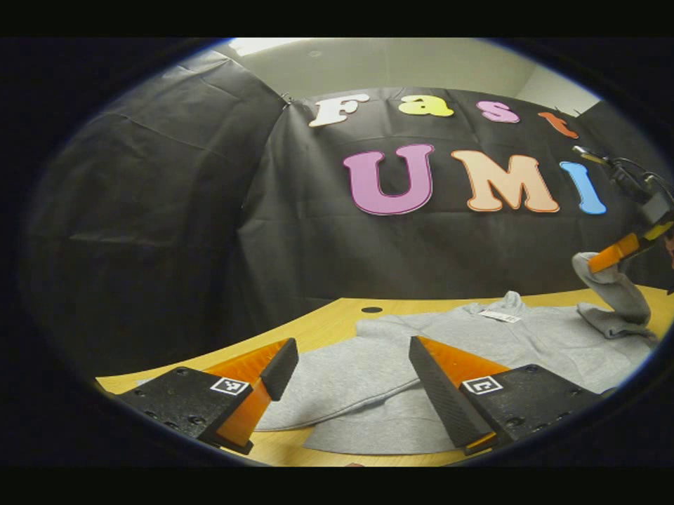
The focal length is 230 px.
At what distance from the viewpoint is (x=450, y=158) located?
0.603 m

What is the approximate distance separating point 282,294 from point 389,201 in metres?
0.507

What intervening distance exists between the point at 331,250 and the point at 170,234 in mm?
503

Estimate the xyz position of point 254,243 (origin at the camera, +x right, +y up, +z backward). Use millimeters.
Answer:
(-301, 37, -778)

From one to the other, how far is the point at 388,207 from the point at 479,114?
58.3 centimetres

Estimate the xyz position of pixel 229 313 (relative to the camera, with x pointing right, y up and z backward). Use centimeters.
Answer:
(-40.9, -25.6, -74.9)

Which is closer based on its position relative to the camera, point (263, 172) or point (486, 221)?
point (486, 221)

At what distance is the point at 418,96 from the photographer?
2.107 feet

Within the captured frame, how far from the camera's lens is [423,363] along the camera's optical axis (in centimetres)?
10.9

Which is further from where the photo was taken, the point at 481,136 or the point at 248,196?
the point at 248,196

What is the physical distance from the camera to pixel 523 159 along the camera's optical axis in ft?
1.655

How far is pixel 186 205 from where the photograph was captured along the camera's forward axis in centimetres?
53.8

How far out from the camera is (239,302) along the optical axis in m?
0.758

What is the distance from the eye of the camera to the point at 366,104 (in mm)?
716

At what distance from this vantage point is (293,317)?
760mm

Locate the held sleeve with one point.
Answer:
[620, 291]

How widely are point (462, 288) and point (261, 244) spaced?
694mm

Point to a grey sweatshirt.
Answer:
(469, 344)
